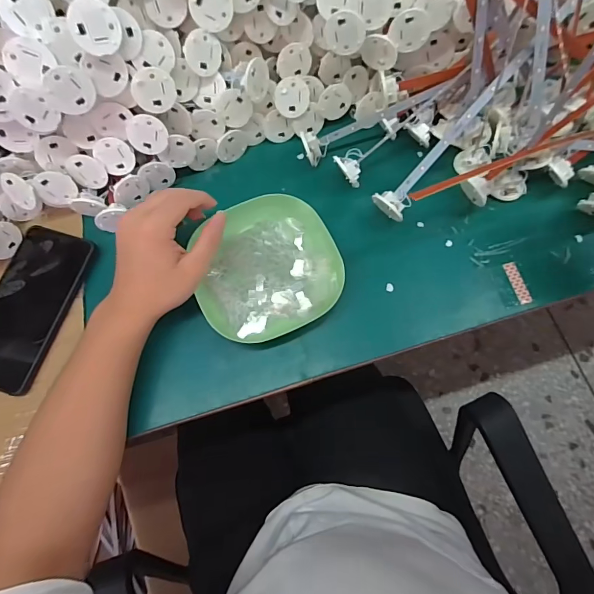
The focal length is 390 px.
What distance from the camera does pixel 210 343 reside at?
0.376m

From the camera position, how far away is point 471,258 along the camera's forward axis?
40.7cm

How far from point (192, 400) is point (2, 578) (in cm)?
17.7

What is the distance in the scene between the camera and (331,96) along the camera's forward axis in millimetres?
430

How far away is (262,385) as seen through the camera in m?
0.376

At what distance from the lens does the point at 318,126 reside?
0.453 metres

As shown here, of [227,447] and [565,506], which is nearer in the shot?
[227,447]

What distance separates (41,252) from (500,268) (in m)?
0.569

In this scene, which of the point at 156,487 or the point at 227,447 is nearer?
the point at 227,447

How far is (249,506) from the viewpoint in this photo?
2.160 feet

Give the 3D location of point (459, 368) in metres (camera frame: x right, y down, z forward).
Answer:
(0.459, 0.204, 1.106)

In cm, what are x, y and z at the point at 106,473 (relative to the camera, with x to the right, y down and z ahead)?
(-16.1, 15.0, 33.2)

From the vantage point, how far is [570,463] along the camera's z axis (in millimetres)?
1027

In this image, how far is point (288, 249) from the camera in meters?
0.408

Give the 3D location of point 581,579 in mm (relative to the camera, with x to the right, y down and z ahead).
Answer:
(326, 324, 448)

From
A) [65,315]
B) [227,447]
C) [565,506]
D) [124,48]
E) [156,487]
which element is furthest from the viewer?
[565,506]

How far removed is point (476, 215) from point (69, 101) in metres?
0.406

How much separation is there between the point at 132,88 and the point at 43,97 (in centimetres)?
7.2

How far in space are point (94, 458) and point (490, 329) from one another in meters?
1.118

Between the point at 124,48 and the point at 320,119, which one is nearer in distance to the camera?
the point at 124,48

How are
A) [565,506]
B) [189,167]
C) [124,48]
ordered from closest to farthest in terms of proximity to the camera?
1. [124,48]
2. [189,167]
3. [565,506]

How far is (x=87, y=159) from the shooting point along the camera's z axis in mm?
398

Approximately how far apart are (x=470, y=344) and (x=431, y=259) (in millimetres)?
829
